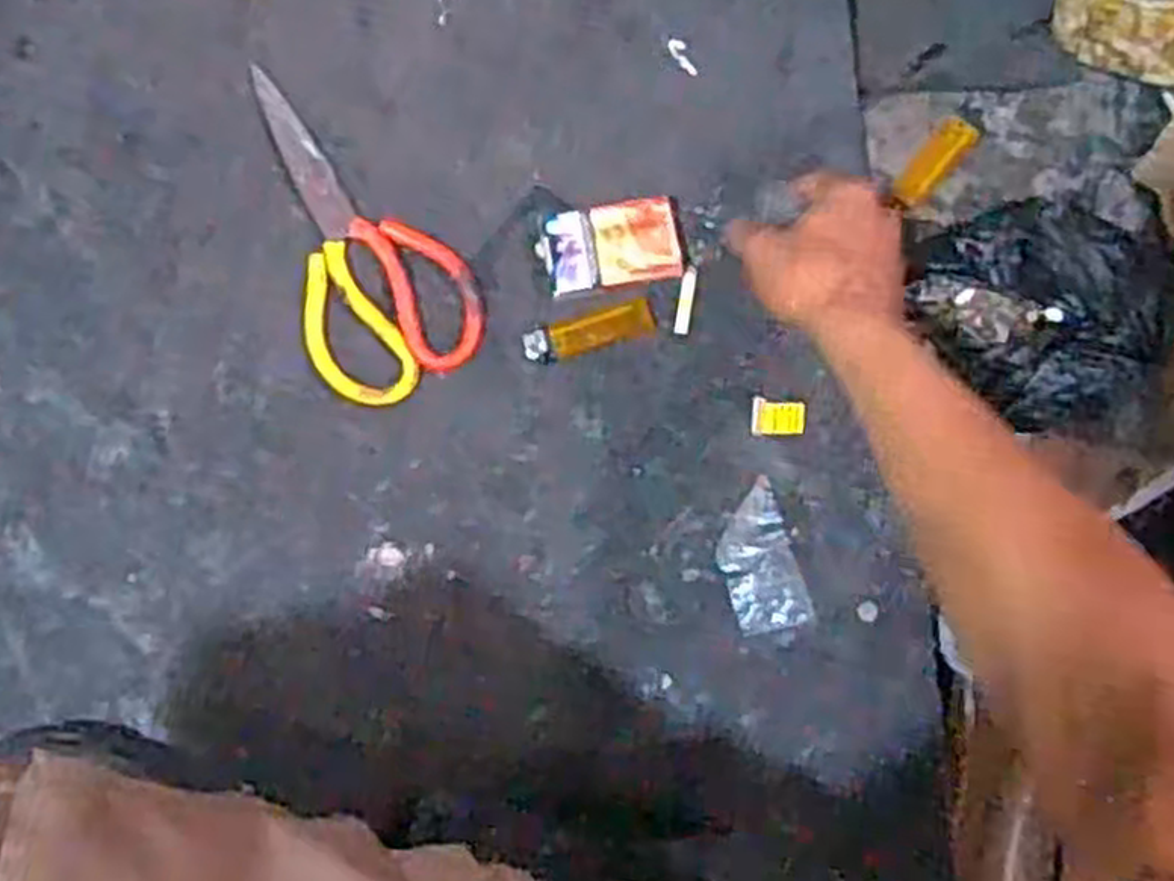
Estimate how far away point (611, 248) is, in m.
0.714
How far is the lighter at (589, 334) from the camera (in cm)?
72.1
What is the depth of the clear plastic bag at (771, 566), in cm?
69.0
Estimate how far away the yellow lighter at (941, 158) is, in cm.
72.6
